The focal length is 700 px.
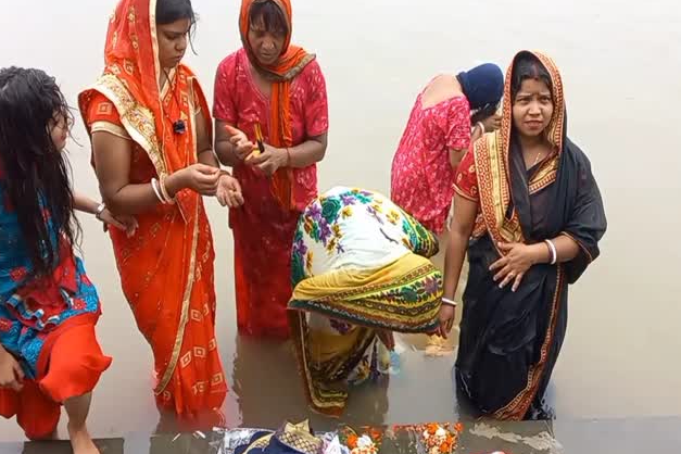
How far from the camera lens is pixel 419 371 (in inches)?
128

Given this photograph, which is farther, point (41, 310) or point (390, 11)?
point (390, 11)

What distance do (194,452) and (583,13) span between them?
7180 mm

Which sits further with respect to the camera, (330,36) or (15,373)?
(330,36)

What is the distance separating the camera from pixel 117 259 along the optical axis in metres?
2.67

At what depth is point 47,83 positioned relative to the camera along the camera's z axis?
2.12 metres

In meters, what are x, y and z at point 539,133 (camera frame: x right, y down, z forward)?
(0.70, -0.33, 2.48)

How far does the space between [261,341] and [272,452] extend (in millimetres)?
1194

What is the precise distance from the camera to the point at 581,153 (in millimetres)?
2529

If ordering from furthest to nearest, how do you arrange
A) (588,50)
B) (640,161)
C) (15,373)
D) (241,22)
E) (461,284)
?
(588,50), (640,161), (461,284), (241,22), (15,373)

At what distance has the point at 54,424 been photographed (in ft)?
8.38

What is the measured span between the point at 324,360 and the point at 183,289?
2.10 ft

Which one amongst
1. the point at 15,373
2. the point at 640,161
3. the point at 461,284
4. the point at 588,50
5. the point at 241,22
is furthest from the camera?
the point at 588,50

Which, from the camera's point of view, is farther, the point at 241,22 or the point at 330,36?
the point at 330,36

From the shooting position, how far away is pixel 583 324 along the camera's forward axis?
3725mm

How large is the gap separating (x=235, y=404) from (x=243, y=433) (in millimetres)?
565

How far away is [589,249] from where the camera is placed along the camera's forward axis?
2489mm

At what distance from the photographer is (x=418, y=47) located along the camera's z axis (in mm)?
7019

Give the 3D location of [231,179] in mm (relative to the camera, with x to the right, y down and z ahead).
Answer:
(-378, -164, 2469)

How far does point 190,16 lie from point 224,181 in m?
0.56

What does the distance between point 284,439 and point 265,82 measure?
4.55 ft

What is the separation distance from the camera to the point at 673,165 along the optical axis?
17.0 feet

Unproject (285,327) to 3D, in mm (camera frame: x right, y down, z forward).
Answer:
(-268, 487, 3413)
